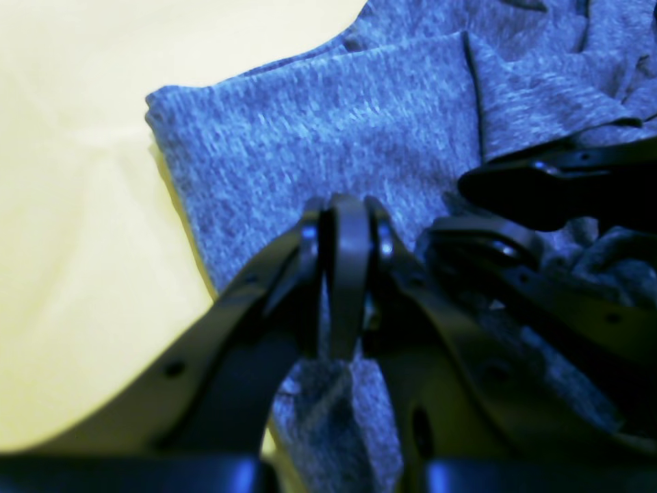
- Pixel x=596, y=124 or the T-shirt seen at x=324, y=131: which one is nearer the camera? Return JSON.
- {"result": "T-shirt seen at x=324, y=131"}
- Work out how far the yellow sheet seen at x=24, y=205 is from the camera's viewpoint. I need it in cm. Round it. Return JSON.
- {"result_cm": 13}
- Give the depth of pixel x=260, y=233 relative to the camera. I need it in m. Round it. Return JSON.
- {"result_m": 0.13}
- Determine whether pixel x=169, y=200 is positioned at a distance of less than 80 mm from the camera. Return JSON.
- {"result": false}
